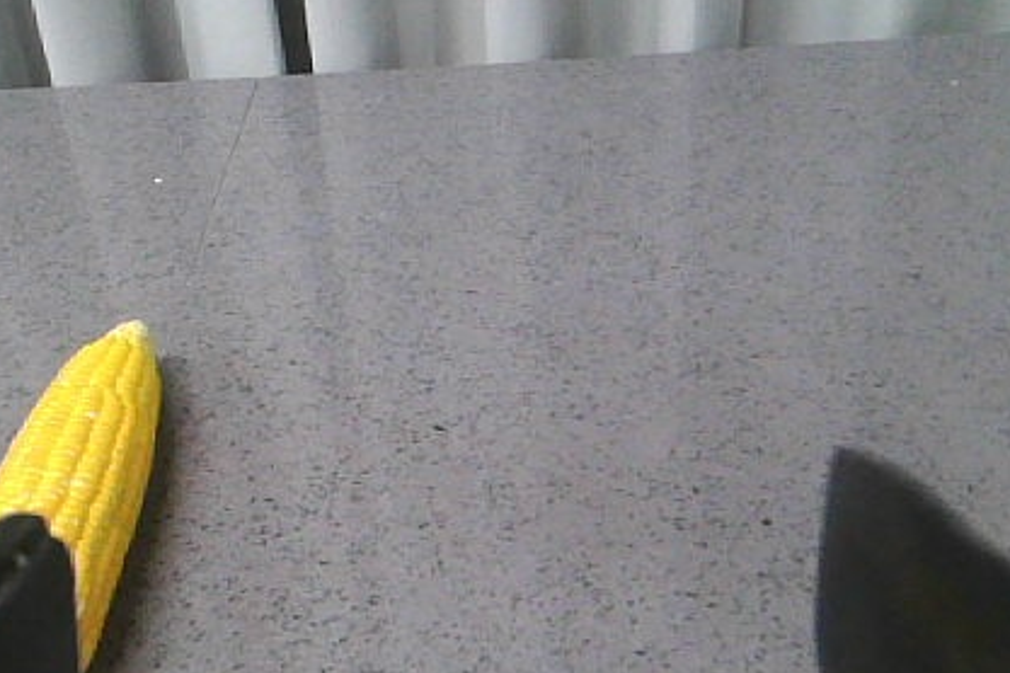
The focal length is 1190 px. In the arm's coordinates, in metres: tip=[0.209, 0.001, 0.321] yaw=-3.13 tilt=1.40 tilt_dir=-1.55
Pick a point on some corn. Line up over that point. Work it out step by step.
Corn: at (88, 451)
Spot straight below the gripper: below the image
Offset right in the image ≈ -0.135 m
Offset up in the image ≈ 0.227 m
Image right, in the arm's axes = (cos(yaw), sin(yaw)) = (cos(-3.13), sin(-3.13)) = (-1.000, -0.012)
Image up, in the arm's axes = (-sin(yaw), cos(yaw)) = (0.012, -1.000)
Move = offset right · image right + offset up · image up = -0.135 · (-1.000, -0.012) + 0.227 · (0.012, -1.000) = (0.138, -0.225) m
Target = tip + move = (0.209, 0.001) + (0.138, -0.225) = (0.347, -0.224) m
Distance to move = √(0.138² + (-0.225)²) = 0.264 m
Lined up to begin with (within 0.02 m)? 0.264 ≥ 0.02, so no
